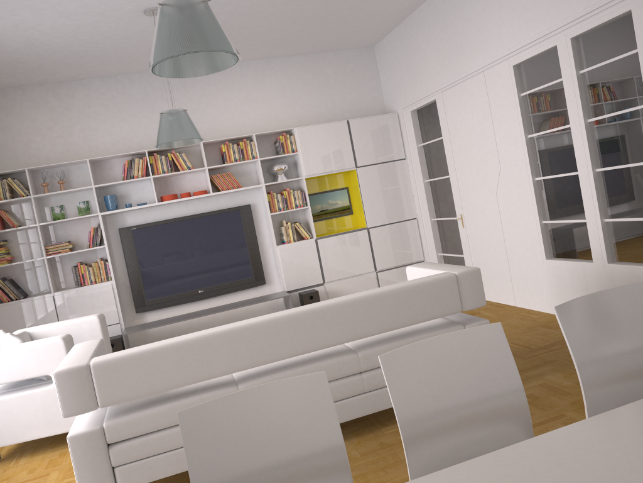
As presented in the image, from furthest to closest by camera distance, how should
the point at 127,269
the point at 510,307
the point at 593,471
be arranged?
the point at 127,269 → the point at 510,307 → the point at 593,471

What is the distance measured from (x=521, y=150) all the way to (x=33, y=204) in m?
5.34

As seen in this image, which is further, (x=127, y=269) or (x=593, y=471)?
(x=127, y=269)

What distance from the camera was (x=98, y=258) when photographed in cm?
683

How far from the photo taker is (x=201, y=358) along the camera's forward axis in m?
3.15

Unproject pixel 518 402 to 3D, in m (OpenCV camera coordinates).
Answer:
(0.68, 0.59, 1.91)

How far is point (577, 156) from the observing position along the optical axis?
4628 millimetres

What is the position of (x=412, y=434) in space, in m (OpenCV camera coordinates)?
(0.30, 0.66, 1.80)

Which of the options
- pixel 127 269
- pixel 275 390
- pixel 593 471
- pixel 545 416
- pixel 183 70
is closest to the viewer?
pixel 593 471

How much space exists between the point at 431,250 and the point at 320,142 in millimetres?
2067

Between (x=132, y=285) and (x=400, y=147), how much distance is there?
155 inches

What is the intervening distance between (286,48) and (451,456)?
6.23 meters

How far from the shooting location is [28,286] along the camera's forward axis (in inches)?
261

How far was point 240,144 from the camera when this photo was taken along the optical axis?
7.10 metres

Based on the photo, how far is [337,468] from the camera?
1726mm

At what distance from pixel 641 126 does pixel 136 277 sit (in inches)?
219

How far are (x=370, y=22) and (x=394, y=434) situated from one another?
508 cm

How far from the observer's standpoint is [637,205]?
4204 millimetres

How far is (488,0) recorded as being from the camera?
5.32 m

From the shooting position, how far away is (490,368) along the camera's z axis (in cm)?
193

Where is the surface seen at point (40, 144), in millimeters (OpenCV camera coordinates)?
(-3404, -1034, 6744)

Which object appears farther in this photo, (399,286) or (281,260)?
(281,260)

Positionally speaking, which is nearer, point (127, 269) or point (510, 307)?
point (510, 307)
